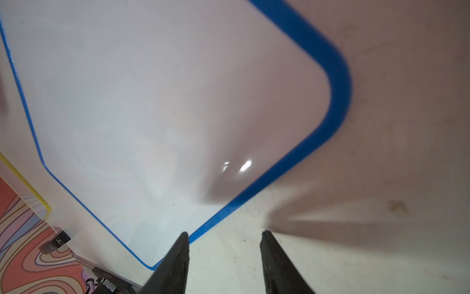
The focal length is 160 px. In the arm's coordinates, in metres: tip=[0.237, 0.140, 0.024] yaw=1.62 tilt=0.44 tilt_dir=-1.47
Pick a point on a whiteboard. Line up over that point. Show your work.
Whiteboard: at (172, 95)
Spot straight below the gripper: (241, 213)
Offset right in the picture: about -0.041 m
Offset up in the picture: about 0.071 m
Picture right, in the arm's axes = (cos(yaw), sin(yaw)) = (cos(1.62), sin(1.62)) = (-0.049, 0.999)
Picture up, in the arm's axes = (-sin(yaw), cos(yaw)) = (-0.999, -0.049)
Move = offset right * picture right + offset up * picture up = -0.041 * (-0.049, 0.999) + 0.071 * (-0.999, -0.049) = (-0.069, -0.044) m
New position = tip + move = (0.237, 0.140) + (-0.069, -0.044) = (0.168, 0.096) m
Length of the move = sqrt((-0.069)^2 + (-0.044)^2) = 0.082 m
Lined up before moving (within 0.02 m)? 0.082 >= 0.02, so no
